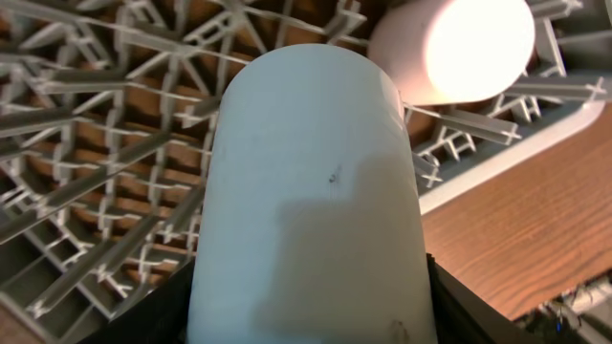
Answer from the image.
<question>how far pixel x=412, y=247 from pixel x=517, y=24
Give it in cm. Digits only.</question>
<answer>13.8</answer>
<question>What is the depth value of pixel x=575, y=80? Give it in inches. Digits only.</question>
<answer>7.4</answer>
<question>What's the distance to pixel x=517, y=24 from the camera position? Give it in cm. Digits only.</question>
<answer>15.0</answer>
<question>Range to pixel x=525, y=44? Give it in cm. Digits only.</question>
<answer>15.3</answer>
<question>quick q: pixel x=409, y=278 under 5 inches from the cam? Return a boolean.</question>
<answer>true</answer>
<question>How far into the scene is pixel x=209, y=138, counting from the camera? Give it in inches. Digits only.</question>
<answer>9.9</answer>
